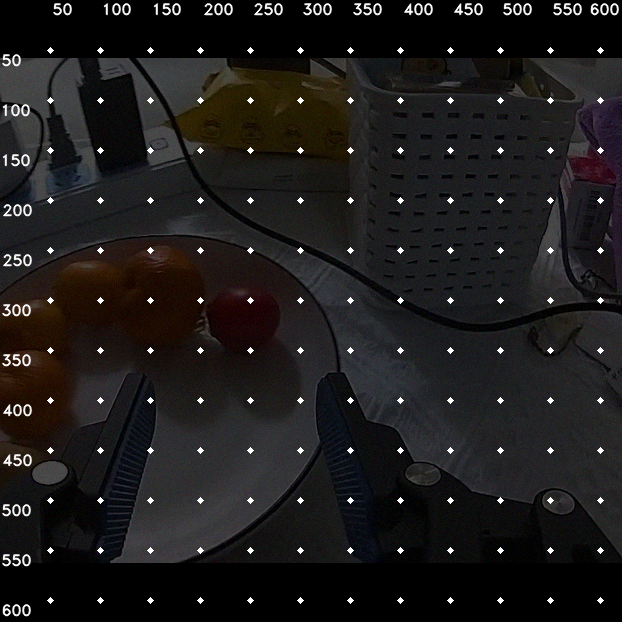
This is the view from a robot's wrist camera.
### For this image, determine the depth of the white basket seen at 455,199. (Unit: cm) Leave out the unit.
19.1

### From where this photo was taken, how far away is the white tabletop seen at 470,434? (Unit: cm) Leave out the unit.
18.8

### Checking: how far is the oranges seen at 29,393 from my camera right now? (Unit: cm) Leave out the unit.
15.5

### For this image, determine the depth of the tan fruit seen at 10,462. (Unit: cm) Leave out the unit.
14.0

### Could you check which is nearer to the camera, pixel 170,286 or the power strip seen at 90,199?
pixel 170,286

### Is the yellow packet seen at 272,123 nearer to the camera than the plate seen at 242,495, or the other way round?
plate

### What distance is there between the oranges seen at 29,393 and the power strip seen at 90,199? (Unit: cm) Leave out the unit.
17.4

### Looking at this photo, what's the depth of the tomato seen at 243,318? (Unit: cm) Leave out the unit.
19.0

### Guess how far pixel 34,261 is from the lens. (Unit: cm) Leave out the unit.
26.3

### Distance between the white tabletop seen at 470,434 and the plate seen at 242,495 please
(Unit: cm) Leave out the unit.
9.7

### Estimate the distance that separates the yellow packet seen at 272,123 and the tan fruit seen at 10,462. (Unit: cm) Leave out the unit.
24.5

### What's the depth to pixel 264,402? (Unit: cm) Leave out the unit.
19.0

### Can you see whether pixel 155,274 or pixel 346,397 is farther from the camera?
pixel 155,274

